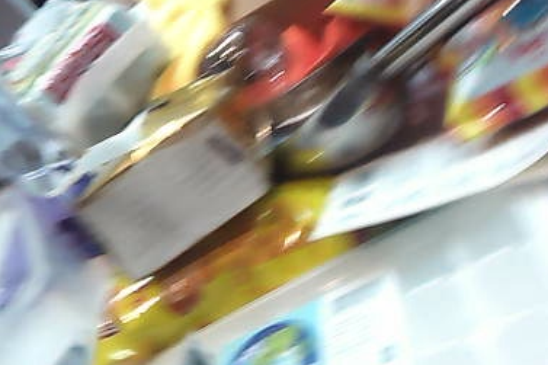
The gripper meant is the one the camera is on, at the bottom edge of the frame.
**Question:** Give the horizontal offset in the image from the fingertips to the ice tray at <417, 336>. Measure in cm. Just the number. Positive means left.
**Answer:** -9.3

**Question:** Give the along-axis distance from the fingertip plane to the ice tray at <417, 336>. Measure in cm. Just the number.
**Answer:** 11.1

